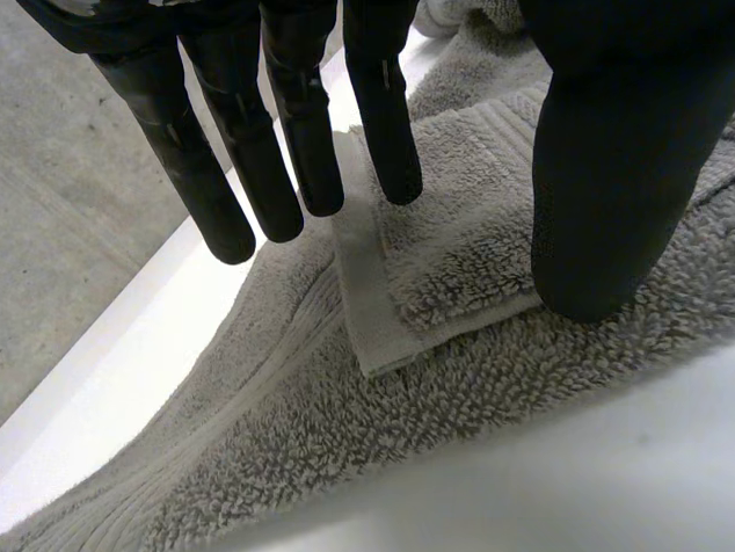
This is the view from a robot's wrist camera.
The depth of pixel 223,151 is 67.2 centimeters.
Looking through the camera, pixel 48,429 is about 34.7 centimeters away.
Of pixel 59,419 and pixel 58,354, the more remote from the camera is pixel 58,354.
